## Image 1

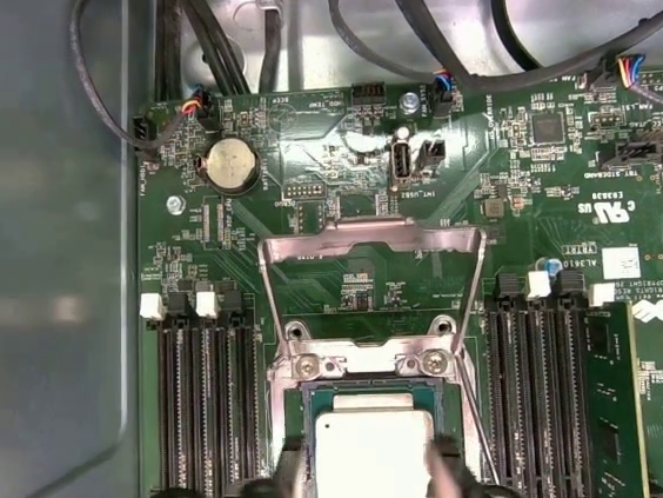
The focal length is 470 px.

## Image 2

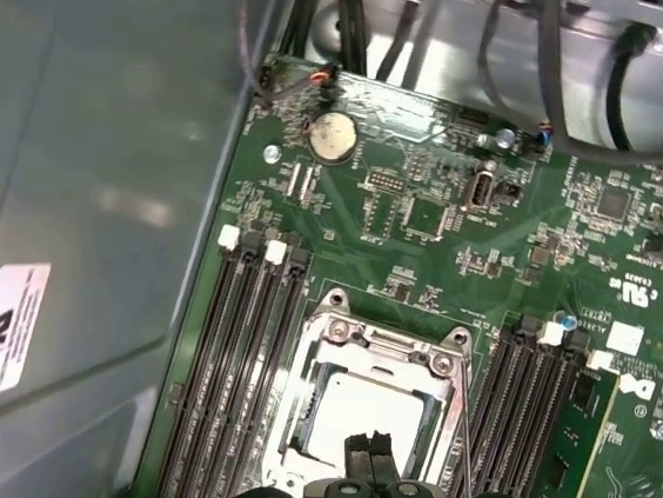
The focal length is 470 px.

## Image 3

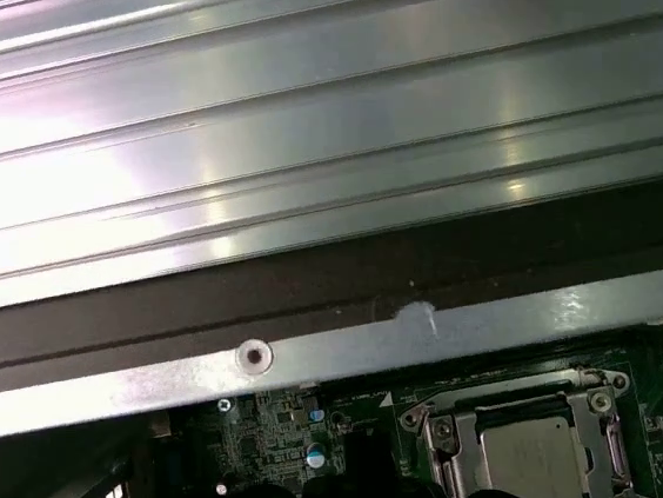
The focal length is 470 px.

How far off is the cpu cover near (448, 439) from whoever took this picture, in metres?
approx. 0.204 metres
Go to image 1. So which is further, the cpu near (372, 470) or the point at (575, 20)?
the point at (575, 20)
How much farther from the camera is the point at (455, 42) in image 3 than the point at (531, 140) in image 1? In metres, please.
0.058 metres
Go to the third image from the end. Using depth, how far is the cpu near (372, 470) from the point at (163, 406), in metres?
approx. 0.081 metres
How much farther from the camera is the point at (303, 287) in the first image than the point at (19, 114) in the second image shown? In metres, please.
0.095 metres
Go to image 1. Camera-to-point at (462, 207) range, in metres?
approx. 0.181 metres
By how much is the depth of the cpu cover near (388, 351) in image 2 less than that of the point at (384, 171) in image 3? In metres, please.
0.041 metres
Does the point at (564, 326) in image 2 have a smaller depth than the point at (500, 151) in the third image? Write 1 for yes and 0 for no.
1
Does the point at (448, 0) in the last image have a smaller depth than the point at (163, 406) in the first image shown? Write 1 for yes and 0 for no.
0
